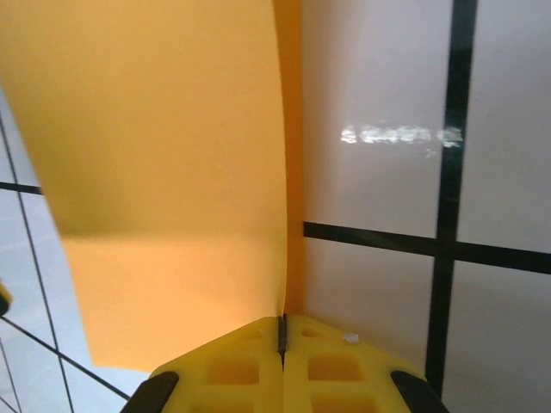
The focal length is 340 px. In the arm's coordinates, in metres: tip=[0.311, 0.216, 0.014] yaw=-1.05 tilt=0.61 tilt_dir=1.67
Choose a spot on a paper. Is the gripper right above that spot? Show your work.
Paper: at (146, 102)
Going straight down, the gripper lands at: (286, 332)
Gap right in the image: about -0.043 m
Gap up in the image: about 0.064 m
Image right, in the arm's axes = (cos(yaw), sin(yaw)) = (cos(-1.05), sin(-1.05)) = (0.498, -0.867)
Image up, in the arm's axes = (-sin(yaw), cos(yaw)) = (0.867, 0.498)
Move = gap right * image right + gap up * image up = -0.043 * (0.498, -0.867) + 0.064 * (0.867, 0.498) = (0.034, 0.069) m
New position = tip + move = (0.311, 0.216) + (0.034, 0.069) = (0.345, 0.285) m
Distance to move = sqrt(0.034^2 + 0.069^2) = 0.077 m
Lined up (within 0.02 m)? 0.077 >= 0.02, so no
